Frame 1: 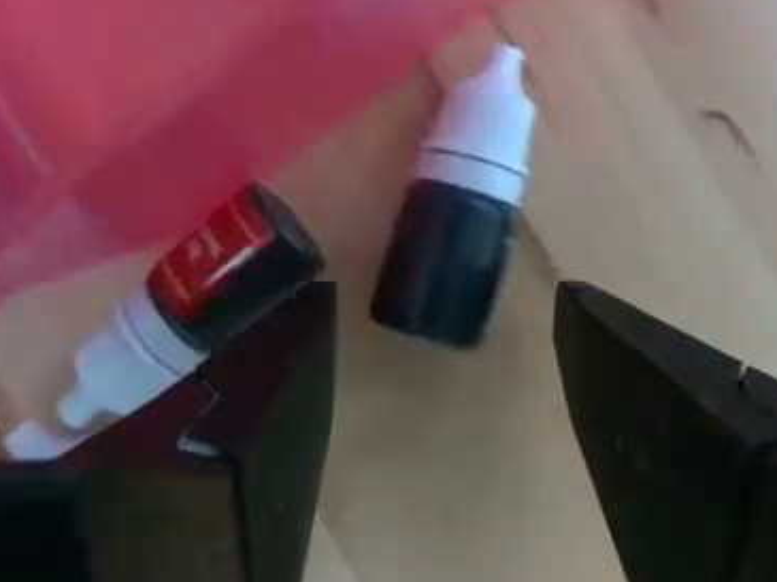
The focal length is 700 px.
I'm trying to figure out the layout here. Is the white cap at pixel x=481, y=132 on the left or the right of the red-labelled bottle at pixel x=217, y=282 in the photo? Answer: Right
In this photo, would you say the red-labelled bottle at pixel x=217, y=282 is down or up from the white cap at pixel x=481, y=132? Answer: Down
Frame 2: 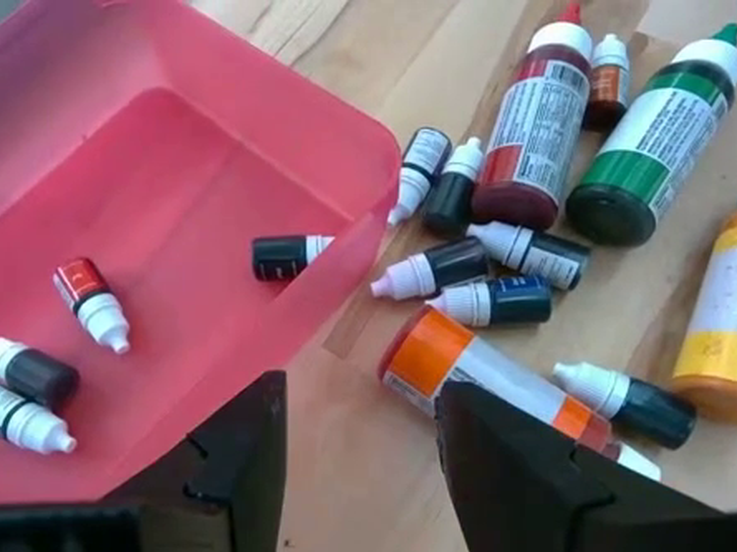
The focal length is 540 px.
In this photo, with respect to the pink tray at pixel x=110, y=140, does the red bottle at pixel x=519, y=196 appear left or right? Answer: Right
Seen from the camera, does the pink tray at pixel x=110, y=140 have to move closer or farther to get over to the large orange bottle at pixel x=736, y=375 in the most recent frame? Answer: Closer
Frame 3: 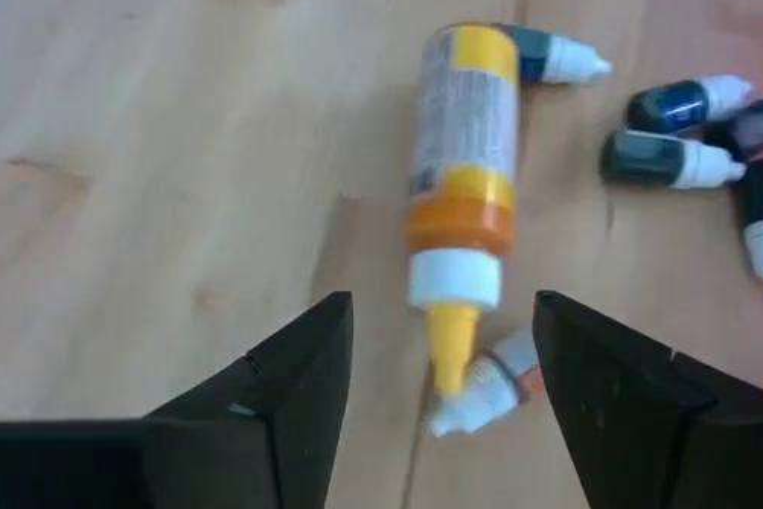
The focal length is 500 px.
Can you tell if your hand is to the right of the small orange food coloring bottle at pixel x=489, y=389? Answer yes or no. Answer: No
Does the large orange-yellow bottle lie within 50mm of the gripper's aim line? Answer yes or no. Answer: Yes
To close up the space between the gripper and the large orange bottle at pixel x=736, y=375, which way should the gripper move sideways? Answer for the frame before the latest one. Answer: Right
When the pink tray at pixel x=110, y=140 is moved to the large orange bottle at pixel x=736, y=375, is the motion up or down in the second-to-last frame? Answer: Down
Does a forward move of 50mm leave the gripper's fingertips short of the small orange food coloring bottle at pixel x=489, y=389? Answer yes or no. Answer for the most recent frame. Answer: No
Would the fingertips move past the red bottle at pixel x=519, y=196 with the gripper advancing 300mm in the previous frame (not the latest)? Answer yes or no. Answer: Yes
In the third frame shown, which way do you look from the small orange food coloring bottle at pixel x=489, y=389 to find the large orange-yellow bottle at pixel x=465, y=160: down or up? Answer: Up
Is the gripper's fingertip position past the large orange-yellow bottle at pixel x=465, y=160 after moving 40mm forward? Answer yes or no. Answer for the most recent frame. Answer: No
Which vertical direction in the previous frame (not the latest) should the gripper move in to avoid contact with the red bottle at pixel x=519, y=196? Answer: Down
